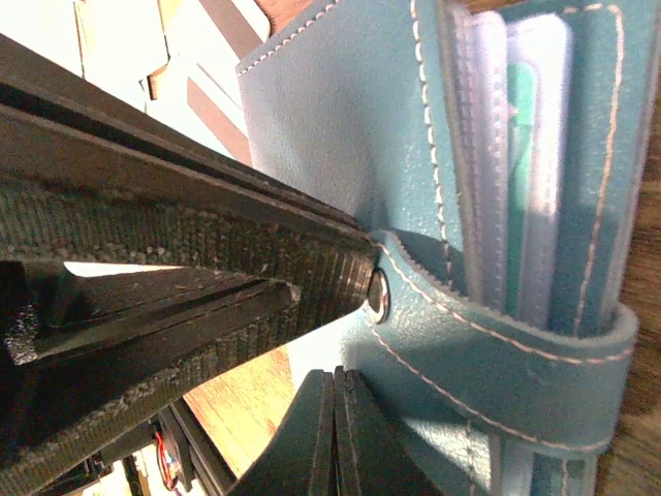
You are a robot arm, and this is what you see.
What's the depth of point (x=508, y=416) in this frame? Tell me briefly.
5.8 cm or so.
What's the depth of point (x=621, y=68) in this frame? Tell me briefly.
4.9 cm or so.
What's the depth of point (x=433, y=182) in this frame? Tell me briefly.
6.5 cm or so.
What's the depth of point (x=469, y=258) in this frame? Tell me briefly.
6.3 cm or so.
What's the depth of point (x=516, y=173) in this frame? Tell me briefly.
6.1 cm or so.
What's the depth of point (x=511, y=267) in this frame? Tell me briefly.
6.4 cm or so.
